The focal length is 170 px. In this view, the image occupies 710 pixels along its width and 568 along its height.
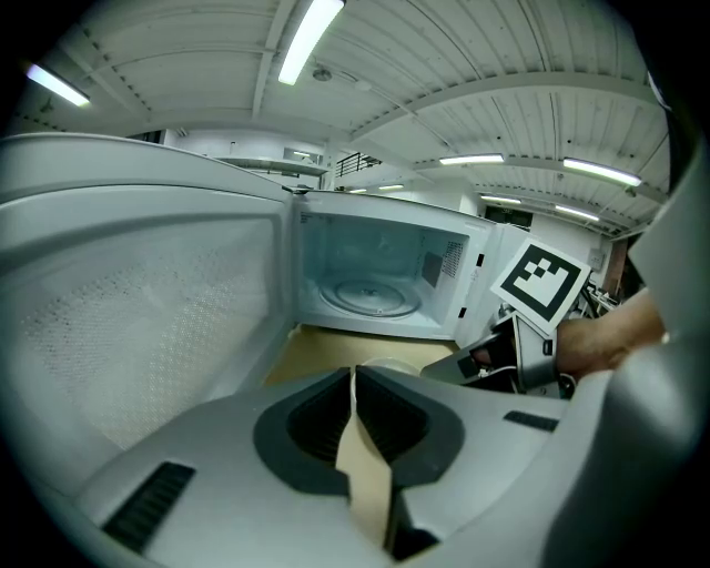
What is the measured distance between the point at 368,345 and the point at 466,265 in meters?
0.230

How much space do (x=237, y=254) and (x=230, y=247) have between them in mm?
14

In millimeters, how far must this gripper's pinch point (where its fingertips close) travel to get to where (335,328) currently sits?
241

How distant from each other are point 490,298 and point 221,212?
14.87 inches

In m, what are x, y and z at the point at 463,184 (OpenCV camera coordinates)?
(3.107, -2.851, 3.887)

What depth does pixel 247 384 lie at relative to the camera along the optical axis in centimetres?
16.4

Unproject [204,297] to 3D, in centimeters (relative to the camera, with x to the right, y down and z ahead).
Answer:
(-12.1, 1.1, 10.9)

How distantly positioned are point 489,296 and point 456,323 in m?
0.085

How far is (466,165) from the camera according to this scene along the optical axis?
10.271 feet

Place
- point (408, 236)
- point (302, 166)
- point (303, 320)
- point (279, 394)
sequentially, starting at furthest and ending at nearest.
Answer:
1. point (302, 166)
2. point (408, 236)
3. point (303, 320)
4. point (279, 394)

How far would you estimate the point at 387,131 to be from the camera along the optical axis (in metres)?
2.583

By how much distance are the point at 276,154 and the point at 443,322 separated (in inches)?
185.27

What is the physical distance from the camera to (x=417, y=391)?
65mm

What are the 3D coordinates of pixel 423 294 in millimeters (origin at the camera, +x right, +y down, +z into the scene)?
(182, 27, 424)

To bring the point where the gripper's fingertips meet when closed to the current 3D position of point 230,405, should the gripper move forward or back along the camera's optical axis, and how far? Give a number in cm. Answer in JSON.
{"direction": "back", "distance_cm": 6.1}

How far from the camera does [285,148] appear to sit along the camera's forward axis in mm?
3128

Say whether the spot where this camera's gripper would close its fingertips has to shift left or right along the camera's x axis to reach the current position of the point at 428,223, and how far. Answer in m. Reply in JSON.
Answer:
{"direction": "right", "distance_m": 0.108}

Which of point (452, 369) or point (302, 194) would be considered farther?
point (302, 194)

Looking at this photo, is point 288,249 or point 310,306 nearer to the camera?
point 288,249

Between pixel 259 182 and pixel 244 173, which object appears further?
pixel 259 182

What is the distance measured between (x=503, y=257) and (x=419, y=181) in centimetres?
575.0

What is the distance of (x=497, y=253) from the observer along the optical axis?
0.226 m

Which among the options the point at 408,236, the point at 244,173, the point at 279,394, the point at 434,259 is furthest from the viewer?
the point at 408,236

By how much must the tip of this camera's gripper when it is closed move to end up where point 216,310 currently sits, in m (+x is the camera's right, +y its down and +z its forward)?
(-0.130, -0.030, 0.014)

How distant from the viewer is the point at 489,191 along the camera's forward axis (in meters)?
3.914

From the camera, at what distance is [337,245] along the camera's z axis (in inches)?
20.34

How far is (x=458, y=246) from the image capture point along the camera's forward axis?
0.910ft
